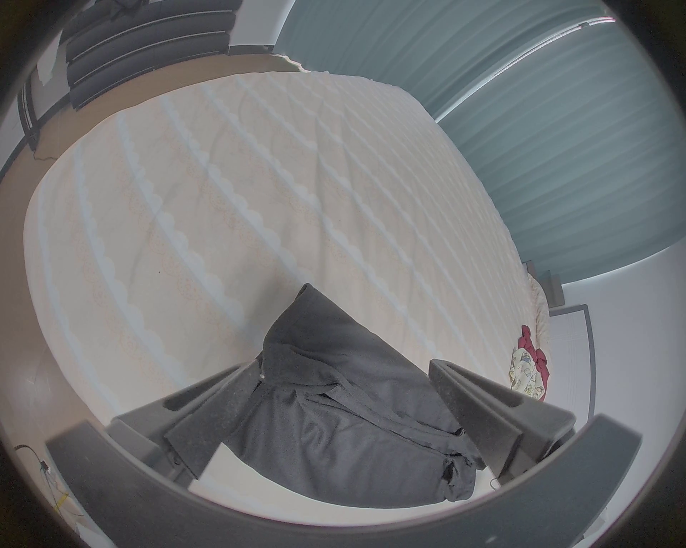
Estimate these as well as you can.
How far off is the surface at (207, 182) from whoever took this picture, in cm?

16.9 cm

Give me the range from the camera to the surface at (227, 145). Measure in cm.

19.0 cm

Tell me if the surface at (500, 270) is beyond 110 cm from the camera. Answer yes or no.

no

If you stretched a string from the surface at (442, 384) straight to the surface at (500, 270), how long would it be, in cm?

78.4 cm

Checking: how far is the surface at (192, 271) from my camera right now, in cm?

14.4 cm

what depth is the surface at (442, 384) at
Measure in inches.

2.9 in

